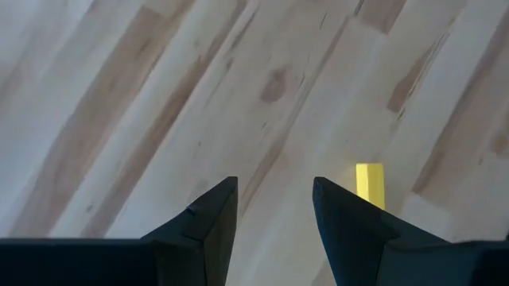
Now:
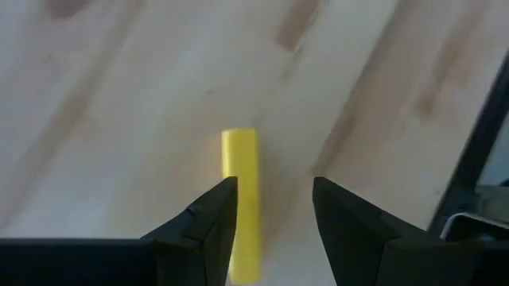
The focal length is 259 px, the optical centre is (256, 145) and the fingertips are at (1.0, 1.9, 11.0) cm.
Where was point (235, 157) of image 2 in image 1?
[370, 181]
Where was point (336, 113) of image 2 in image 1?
[430, 149]
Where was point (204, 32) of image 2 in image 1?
[344, 105]
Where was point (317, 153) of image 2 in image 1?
[416, 177]
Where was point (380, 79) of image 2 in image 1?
[462, 126]
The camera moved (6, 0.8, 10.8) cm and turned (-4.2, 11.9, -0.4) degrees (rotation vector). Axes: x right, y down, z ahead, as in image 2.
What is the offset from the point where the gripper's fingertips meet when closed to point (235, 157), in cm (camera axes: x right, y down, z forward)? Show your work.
In image 1: (370, 181)
Lens distortion: small
With the camera's turn undone = (370, 181) rotated by (4.2, -11.9, 0.4) degrees = (310, 161)
Shift in x = 310 − 235 = 75 px
Pixels from centre = 310 − 256 = 54 px
Depth = (focal length × move right − pixels from centre × move ahead) / shift = (259 × 6 − 54 × 10.8) / 75 = (1554 − 583.2) / 75 = 970.8 / 75 = 12.9 cm
Right of the camera = (x − centre x) × depth / focal length = (235 − 256) × 12.9 / 259 = -1.0 cm
Down from the camera = (y − centre y) × depth / focal length = (157 − 145) × 12.9 / 259 = 0.6 cm
From the fingertips = (right, down, depth) − fingertips = (-1.0, 0.6, 12.9) − (1.0, 1.9, 11.0) = (-2.0, -1.3, 1.9) cm
Is that point where the fingertips would close? no
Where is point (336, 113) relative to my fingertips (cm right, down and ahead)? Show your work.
In image 1: (430, 149)
Lens distortion: small, but there's too little parallax to triangulate reliably
Estimated depth ≈ 15.7 cm
Right of the camera = (x − centre x) × depth / focal length = (336 − 256) × 15.7 / 259 = 4.8 cm
Down from the camera = (y − centre y) × depth / focal length = (113 − 145) × 15.7 / 259 = -1.9 cm
From the fingertips = (right, down, depth) − fingertips = (4.8, -1.9, 15.7) − (1.0, 1.9, 11.0) = (3.8, -3.8, 4.7) cm
Is that point where the fingertips would close? no
